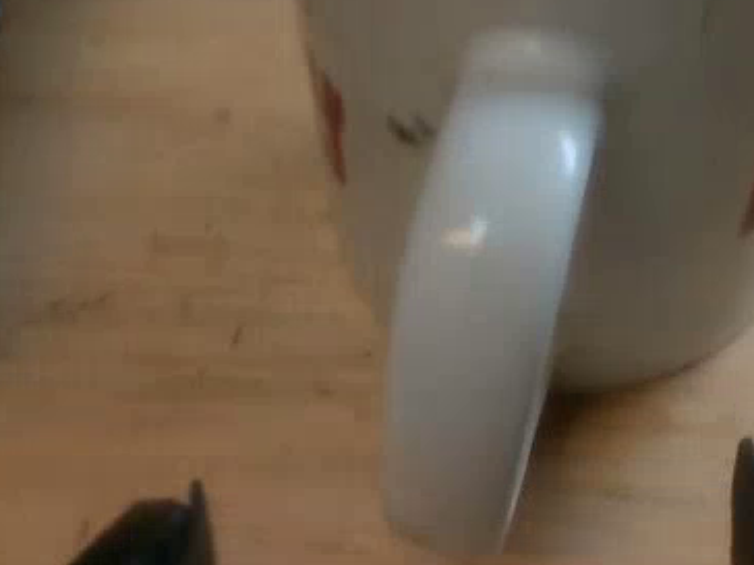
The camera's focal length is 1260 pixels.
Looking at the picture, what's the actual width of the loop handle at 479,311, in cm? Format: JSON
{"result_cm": 1.7}
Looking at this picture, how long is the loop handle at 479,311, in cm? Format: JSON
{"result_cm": 6.0}
